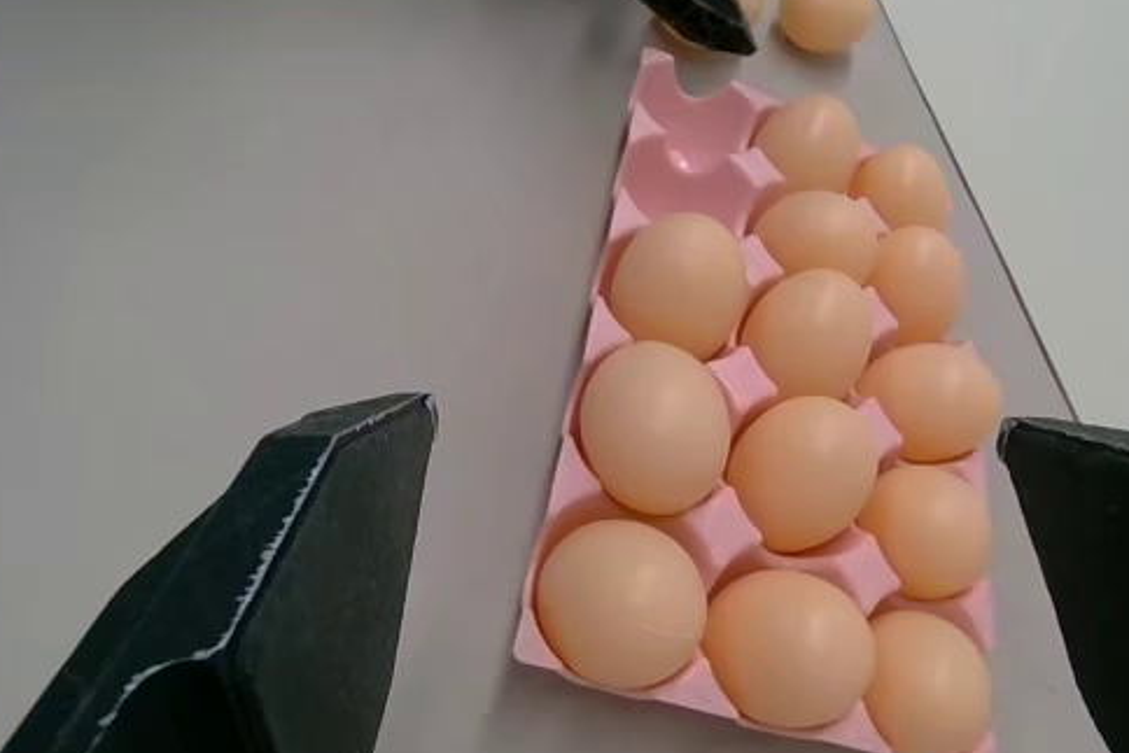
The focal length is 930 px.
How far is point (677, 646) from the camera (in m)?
0.21
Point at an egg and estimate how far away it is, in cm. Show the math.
Pixel: (791, 646)
Edges: (788, 572), (788, 728)
Apparent size = 728 − 572 = 156 px
Actual size ≈ 3.8 cm
Depth = focal length × actual size / apparent size = 930 × 3.8 / 156 = 22.7 cm
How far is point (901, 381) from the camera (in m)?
0.29
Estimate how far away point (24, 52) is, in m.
0.26
